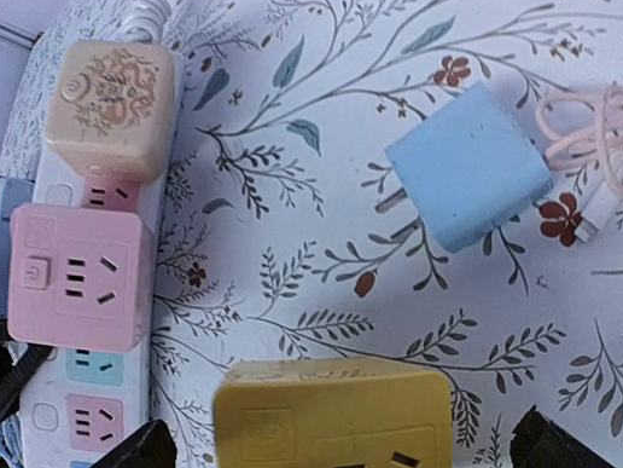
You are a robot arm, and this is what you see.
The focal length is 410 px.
1. If this photo were flipped left to right, would the yellow plug at x=330, y=443 appear to the left or right of the long white power strip?
left
2. Does the beige plug at x=110, y=119 appear somewhere other than left of the photo's centre?
no
3. Someone says the yellow plug at x=330, y=443 is nearer to the camera than the long white power strip. Are they right?
yes
4. Does the beige plug at x=110, y=119 fail to be farther from the camera than the yellow plug at x=330, y=443?
no
5. From the camera's view, which way would the long white power strip have to be slid to move it toward the gripper, left or right?
right
6. If this photo were mirrored horizontally, would the beige plug at x=110, y=119 appear to the right or left of the yellow plug at x=330, y=443?
right
